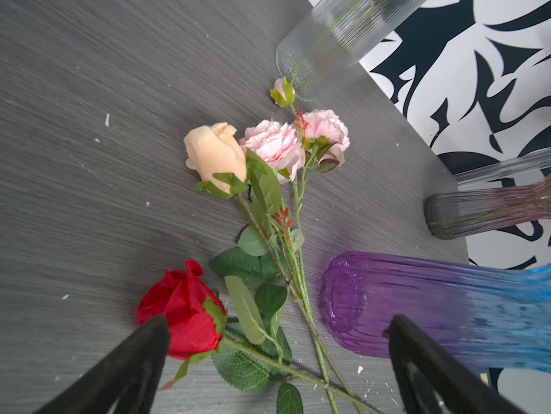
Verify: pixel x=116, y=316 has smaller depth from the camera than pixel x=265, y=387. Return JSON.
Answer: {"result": true}
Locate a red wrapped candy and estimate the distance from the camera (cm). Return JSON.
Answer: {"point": null, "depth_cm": null}
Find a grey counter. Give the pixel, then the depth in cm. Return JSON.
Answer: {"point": [43, 143], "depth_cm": 15.3}
